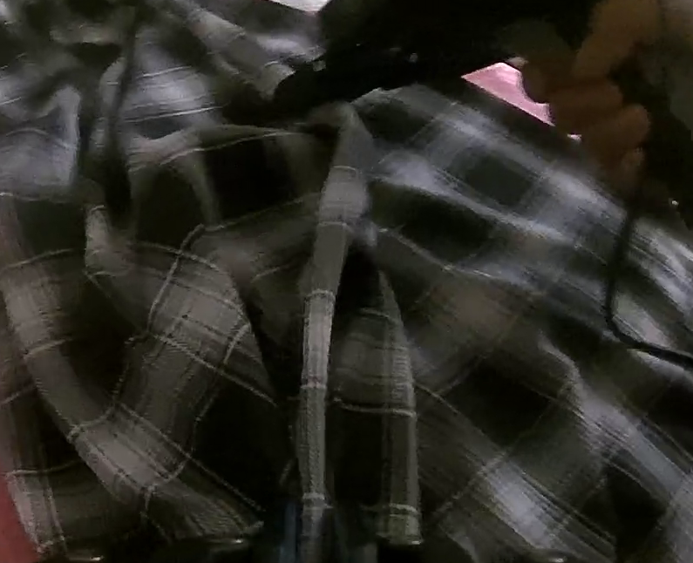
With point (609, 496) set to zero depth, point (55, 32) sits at 158 mm.
